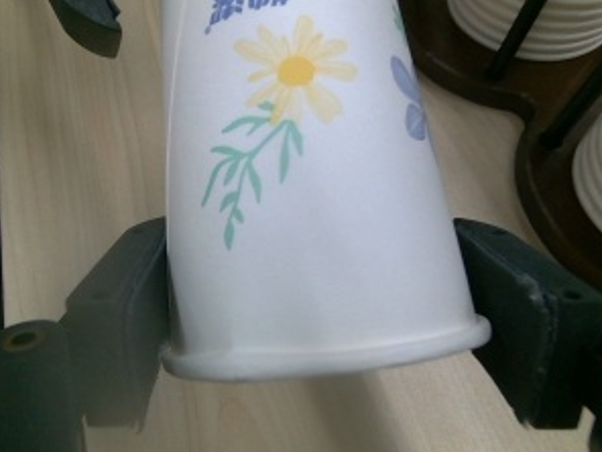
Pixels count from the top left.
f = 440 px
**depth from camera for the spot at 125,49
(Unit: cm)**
The depth is 21.5 cm.

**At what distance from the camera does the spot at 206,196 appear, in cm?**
That's 6.4 cm.

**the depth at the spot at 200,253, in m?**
Close to 0.064 m.

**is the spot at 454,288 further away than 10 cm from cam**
no

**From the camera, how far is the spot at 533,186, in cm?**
The spot at 533,186 sits about 16.8 cm away.

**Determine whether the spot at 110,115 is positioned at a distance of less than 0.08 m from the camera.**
no

